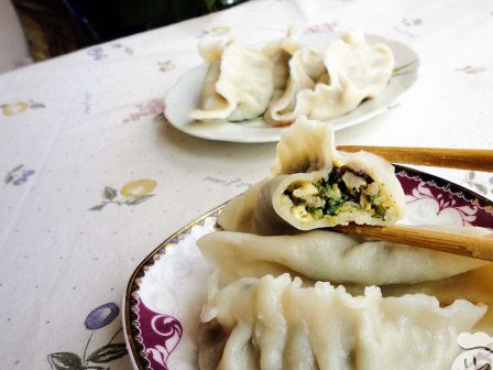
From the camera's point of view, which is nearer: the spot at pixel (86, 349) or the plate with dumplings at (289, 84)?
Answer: spot at pixel (86, 349)
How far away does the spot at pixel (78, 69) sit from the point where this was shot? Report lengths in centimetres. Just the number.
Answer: 63.1
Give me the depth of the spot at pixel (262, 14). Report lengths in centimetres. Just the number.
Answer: 69.9
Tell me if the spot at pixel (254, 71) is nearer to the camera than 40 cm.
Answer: No.
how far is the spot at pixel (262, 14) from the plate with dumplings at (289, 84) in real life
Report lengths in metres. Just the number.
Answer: 0.197
